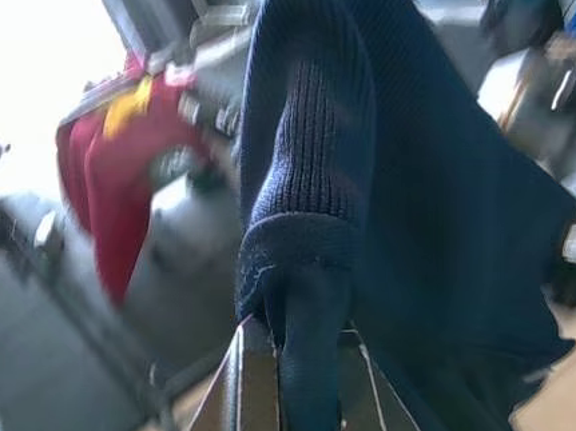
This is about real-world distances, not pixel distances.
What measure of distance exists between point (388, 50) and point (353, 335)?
0.060m

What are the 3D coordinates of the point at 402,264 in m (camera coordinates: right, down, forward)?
(0.025, 0.011, 0.122)

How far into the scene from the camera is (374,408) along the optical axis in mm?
72

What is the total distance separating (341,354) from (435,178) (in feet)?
0.184

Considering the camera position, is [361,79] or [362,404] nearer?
[362,404]

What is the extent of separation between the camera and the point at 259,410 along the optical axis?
0.227 ft

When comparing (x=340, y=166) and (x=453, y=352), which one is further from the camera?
(x=453, y=352)

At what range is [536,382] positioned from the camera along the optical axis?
0.220 m

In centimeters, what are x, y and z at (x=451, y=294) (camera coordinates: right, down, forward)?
(3.8, 1.8, 12.7)

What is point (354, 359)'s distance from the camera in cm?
7.9

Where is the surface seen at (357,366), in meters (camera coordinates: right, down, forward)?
(0.010, 0.022, 0.078)

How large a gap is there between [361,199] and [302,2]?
41 millimetres

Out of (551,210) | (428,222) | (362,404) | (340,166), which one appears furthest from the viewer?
(551,210)

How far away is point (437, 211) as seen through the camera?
12.4cm

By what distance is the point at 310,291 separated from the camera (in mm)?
80

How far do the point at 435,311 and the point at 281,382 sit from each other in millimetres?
63

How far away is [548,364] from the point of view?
0.748 feet

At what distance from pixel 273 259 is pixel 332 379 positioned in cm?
2.1

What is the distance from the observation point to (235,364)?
7.6cm

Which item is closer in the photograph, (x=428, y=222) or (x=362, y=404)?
(x=362, y=404)

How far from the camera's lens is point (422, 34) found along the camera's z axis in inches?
4.63

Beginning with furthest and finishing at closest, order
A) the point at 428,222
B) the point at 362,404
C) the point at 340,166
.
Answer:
the point at 428,222
the point at 340,166
the point at 362,404

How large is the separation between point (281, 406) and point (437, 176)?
6.9cm
